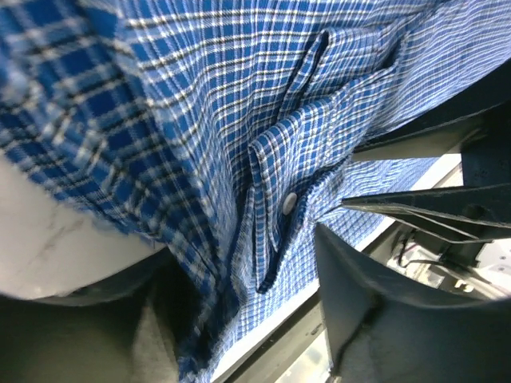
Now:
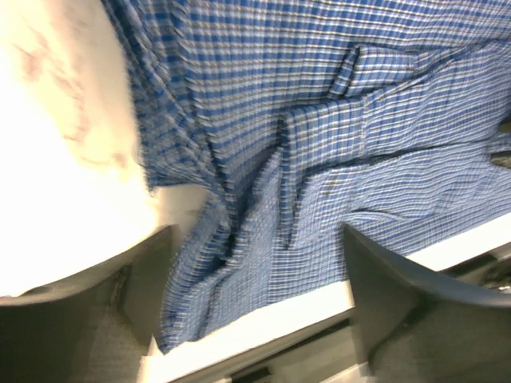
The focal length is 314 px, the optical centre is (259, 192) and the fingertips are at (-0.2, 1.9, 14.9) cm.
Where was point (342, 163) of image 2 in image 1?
[305, 177]
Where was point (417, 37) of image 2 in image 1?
[381, 7]
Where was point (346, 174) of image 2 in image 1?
[310, 191]
